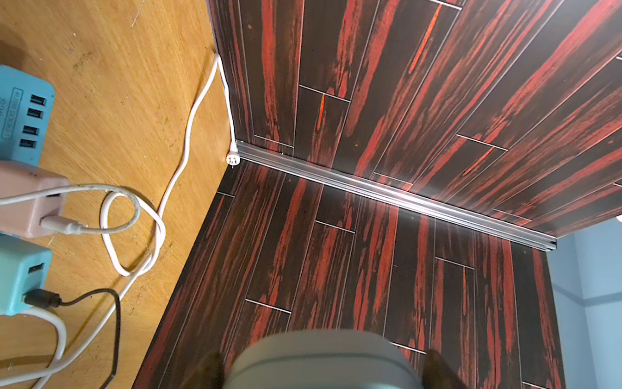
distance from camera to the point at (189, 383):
84mm
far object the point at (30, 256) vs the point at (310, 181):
the point at (310, 181)
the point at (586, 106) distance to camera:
506mm
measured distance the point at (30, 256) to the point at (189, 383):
196mm
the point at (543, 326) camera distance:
838mm
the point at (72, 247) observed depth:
350mm
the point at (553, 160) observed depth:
638mm
